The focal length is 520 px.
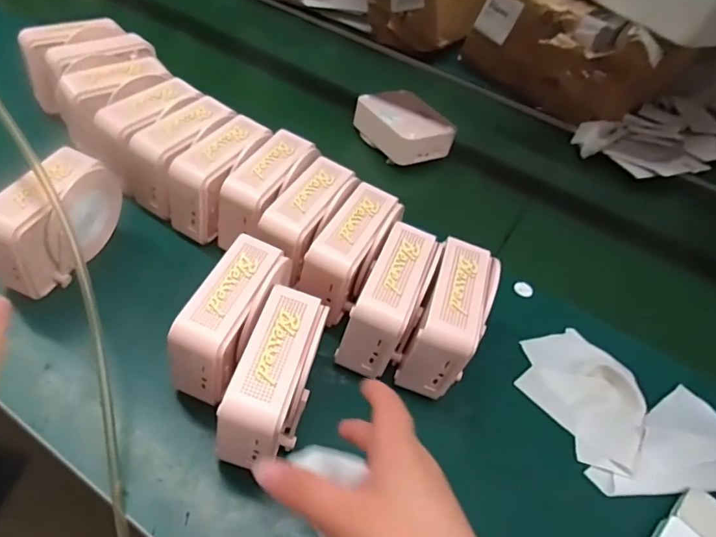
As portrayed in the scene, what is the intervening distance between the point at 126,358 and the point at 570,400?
43.6 cm

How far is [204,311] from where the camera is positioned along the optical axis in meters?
0.389

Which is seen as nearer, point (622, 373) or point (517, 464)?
point (517, 464)

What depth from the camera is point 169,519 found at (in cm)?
37.4

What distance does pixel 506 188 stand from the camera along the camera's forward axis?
0.760 metres

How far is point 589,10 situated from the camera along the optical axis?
81.5cm

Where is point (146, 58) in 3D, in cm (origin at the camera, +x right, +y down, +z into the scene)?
(-25.7, -25.5, 60.4)

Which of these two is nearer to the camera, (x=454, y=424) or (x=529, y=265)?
(x=454, y=424)

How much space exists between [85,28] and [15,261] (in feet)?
1.106

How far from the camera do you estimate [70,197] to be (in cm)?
45.3

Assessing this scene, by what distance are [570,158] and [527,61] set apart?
0.181 metres

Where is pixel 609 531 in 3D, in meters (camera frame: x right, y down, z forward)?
(0.202, 0.214, 0.445)

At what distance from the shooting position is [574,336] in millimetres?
569

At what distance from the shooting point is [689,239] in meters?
0.761

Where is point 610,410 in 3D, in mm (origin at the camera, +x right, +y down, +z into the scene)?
(233, 133, 513)

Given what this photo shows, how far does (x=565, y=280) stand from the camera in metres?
0.644

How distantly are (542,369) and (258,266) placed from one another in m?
0.303

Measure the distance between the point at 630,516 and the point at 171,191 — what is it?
507 millimetres

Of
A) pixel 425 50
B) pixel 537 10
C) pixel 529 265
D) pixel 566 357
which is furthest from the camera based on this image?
pixel 425 50

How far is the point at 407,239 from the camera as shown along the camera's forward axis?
484 millimetres

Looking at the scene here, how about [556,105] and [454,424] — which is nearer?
[454,424]

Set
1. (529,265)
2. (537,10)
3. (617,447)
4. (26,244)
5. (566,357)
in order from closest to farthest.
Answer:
(26,244), (617,447), (566,357), (529,265), (537,10)

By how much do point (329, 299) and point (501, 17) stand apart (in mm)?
649
